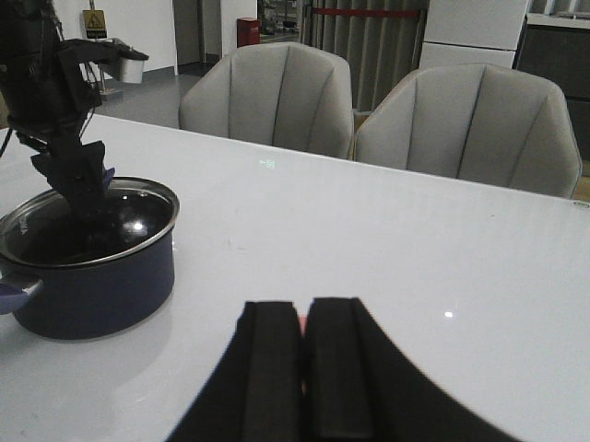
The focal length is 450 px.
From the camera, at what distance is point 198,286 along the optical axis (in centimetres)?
51.8

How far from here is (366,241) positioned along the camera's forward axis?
0.631 meters

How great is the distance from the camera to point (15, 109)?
37.3 cm

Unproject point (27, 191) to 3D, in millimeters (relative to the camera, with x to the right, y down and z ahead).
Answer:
(-417, -29, 721)

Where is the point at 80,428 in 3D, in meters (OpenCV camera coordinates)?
(-0.162, 0.168, 0.351)

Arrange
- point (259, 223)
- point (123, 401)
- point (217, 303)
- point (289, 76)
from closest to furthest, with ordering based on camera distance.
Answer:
point (123, 401) < point (217, 303) < point (259, 223) < point (289, 76)

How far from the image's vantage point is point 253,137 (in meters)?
1.274

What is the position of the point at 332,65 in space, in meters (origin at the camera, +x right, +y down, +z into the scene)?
(0.103, -0.373, 1.173)

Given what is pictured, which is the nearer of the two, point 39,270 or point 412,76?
point 39,270

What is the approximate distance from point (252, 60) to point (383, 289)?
890 mm

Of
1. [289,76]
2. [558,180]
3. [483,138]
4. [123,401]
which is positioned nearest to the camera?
[123,401]

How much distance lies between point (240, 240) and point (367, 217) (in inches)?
8.08

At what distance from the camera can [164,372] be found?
1.330ft

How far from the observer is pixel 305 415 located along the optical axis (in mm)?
77

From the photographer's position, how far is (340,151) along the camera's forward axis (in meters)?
1.101

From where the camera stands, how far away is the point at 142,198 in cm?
52.1

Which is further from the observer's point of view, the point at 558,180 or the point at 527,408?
the point at 558,180

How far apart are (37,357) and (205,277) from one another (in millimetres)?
185

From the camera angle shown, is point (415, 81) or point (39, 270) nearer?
point (39, 270)

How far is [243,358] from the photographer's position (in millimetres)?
78

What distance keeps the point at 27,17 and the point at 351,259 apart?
0.424 meters

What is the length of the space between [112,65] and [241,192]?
1.234 feet

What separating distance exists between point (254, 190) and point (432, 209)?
0.964ft
